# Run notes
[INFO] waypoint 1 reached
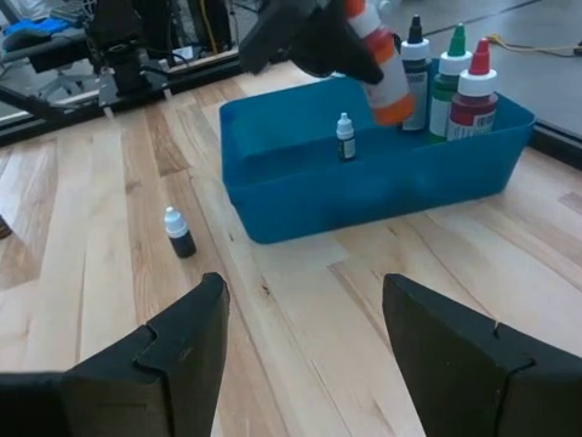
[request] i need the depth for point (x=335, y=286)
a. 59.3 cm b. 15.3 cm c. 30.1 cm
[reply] c
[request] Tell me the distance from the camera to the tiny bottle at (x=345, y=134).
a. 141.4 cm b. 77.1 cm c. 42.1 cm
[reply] c
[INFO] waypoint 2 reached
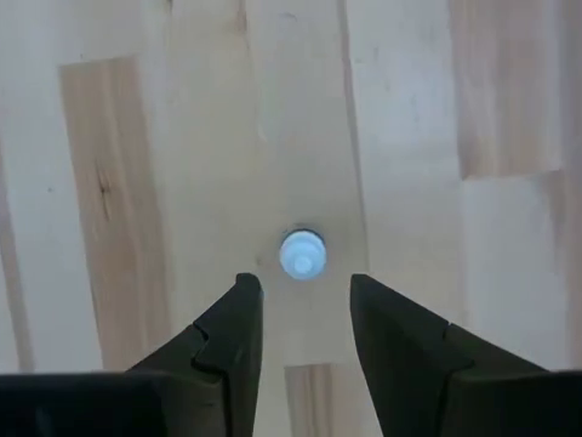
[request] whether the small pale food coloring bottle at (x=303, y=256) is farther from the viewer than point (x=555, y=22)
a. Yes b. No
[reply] b
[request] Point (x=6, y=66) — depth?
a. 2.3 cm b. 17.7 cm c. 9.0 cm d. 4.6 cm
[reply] b
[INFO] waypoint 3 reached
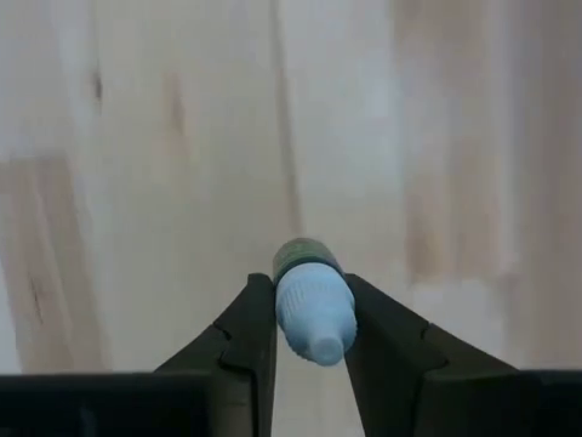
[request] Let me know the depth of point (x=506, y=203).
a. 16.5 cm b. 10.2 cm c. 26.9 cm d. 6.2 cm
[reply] a
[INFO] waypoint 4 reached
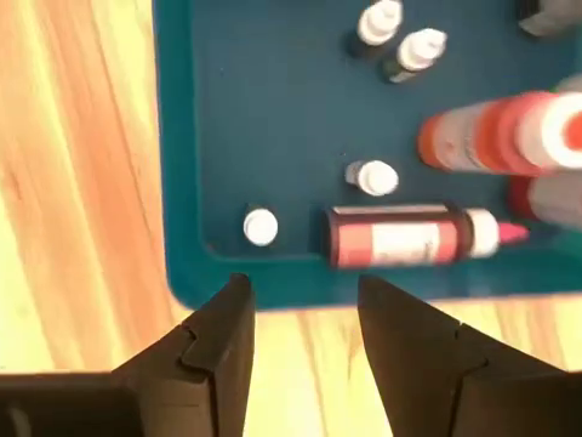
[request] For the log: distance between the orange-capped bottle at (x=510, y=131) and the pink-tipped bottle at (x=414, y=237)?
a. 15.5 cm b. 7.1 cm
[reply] b
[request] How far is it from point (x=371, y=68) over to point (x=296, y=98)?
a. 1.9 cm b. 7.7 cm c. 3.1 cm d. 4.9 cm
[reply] d
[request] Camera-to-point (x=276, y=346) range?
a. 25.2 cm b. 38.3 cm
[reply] a
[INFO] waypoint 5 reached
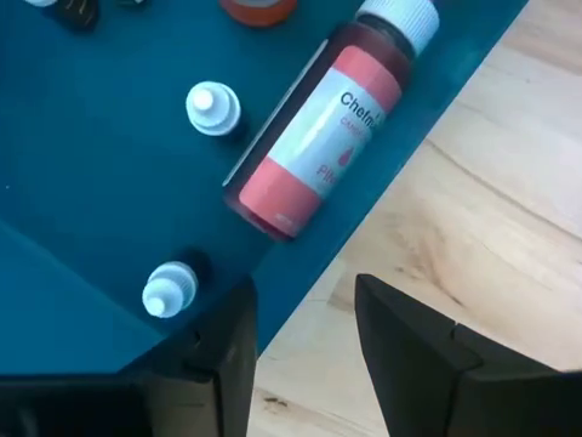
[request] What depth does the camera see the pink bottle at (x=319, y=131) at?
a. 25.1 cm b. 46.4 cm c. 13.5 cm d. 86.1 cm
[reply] c
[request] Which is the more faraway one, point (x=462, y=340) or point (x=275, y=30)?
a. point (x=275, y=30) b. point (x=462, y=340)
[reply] a
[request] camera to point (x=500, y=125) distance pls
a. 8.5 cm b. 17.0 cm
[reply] b
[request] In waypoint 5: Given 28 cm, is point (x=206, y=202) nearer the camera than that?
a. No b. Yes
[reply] b
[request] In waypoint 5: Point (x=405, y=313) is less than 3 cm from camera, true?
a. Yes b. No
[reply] b
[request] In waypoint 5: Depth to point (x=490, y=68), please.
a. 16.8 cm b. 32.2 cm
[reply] a
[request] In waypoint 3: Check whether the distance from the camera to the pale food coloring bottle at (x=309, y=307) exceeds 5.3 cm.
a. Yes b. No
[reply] a
